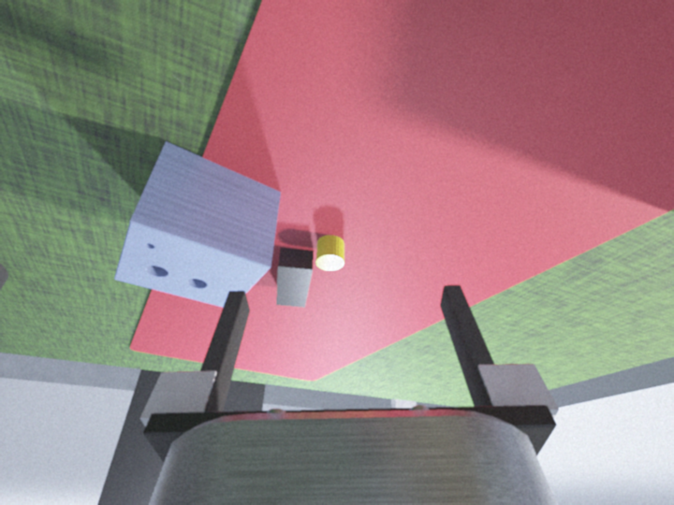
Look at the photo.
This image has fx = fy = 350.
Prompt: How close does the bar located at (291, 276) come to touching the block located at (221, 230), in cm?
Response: 2.4

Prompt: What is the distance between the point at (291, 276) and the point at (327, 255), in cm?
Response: 3.8

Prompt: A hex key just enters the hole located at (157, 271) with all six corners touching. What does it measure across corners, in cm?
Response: 1.1

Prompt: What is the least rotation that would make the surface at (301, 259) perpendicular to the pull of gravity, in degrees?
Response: 90

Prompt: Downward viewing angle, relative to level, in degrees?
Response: 35

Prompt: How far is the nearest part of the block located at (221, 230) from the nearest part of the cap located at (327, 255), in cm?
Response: 4.2

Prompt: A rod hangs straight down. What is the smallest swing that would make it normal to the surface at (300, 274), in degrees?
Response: 0

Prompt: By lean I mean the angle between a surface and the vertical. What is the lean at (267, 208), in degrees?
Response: 0

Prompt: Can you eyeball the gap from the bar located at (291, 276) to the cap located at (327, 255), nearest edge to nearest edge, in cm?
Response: 0.6

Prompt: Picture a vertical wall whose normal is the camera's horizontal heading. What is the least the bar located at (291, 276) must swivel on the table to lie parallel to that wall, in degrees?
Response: 81

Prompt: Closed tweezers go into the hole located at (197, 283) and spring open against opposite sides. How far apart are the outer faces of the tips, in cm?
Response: 1.1

